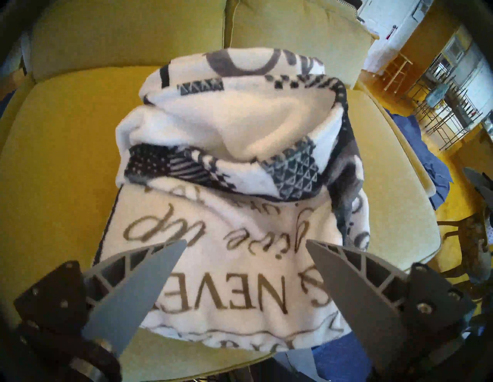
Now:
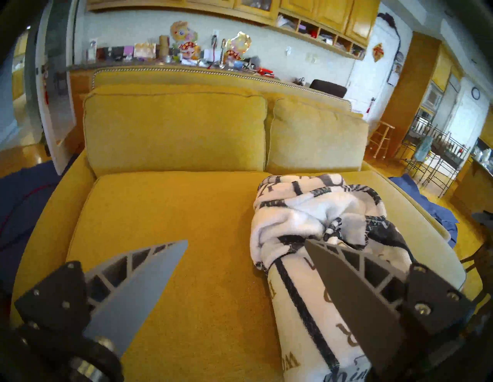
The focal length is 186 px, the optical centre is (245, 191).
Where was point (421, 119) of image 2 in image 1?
[440, 64]
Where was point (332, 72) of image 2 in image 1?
out of view
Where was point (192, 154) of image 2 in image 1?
[124, 47]
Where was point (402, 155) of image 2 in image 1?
[415, 95]
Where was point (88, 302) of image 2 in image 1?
on the gripper
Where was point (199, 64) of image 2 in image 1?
out of view
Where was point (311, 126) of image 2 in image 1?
[290, 19]
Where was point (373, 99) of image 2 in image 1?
[395, 26]
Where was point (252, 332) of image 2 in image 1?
hidden
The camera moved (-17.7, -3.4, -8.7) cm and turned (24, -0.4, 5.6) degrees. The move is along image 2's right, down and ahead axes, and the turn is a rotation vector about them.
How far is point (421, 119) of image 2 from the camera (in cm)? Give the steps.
Same point in image 1: (440, 64)
Lens distortion: too large to triangulate
Depth by eye: about 270.0 cm
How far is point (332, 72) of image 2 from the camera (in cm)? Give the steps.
Same point in image 1: out of view, so can't triangulate
Depth by eye: about 239.0 cm
